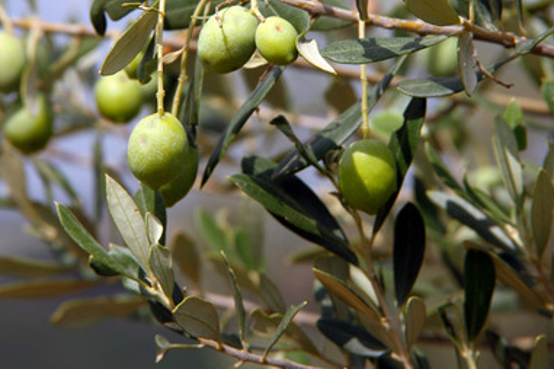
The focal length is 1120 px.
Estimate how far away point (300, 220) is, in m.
0.342
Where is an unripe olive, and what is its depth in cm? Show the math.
Position in the image: (157, 150)
Edge pixels: (149, 186), (165, 114)
Apparent size = √((165 - 149)² + (186 - 114)²) = 74 px
Real size ≈ 2.1 cm
Depth = focal length · real size / apparent size = 1120 · 2.1 / 74 = 31.8 cm
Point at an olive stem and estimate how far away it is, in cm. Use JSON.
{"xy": [160, 44], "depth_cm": 32.0}
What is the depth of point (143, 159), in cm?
31.0
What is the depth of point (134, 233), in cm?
32.9
